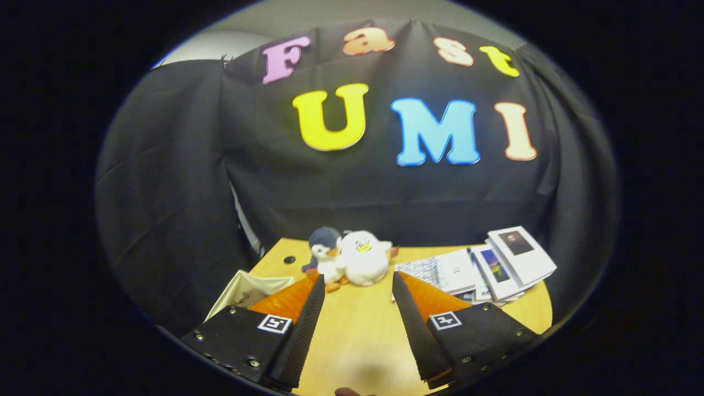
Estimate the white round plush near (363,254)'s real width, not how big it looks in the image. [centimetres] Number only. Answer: 14.1
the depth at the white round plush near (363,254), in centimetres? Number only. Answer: 49.0
